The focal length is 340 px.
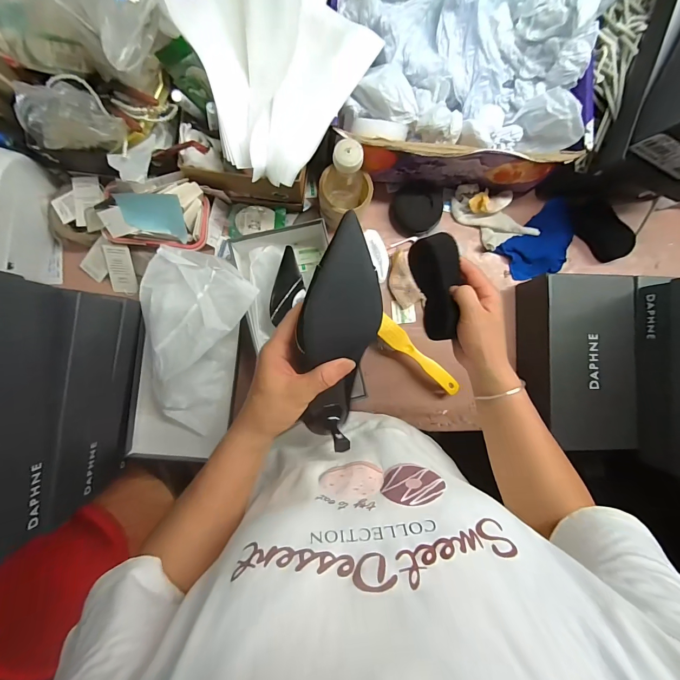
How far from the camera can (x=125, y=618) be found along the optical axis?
0.799ft

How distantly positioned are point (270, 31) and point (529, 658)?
0.669 meters

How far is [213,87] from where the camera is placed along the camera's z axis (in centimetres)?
44.5

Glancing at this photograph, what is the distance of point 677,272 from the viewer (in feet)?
2.271

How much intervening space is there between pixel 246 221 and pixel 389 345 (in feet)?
1.108

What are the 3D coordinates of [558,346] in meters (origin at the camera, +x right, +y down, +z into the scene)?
(0.371, 0.012, 0.576)

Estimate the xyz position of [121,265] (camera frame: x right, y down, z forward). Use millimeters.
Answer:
(-377, -128, 583)

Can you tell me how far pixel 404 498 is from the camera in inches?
10.80

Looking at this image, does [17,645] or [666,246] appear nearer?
[17,645]

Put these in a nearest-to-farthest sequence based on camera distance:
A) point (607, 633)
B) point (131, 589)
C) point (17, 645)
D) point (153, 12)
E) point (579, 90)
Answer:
point (607, 633), point (131, 589), point (153, 12), point (579, 90), point (17, 645)

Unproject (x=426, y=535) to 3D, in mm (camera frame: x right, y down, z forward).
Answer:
(62, 140, 243)

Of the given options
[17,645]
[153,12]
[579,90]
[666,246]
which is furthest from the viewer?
[666,246]

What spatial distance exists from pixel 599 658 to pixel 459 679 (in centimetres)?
7.8

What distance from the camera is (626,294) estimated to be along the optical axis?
1.905ft

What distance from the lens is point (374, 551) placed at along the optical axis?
23.6 cm

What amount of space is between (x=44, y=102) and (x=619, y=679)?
82.5cm

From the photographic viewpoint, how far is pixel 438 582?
0.695 ft

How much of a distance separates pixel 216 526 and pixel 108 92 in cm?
64.2

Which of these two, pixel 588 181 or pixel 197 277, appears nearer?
pixel 197 277

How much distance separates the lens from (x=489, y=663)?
0.174 m

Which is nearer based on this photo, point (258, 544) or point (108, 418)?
point (258, 544)

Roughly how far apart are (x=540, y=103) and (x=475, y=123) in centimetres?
10.0

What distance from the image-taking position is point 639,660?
17.9 cm
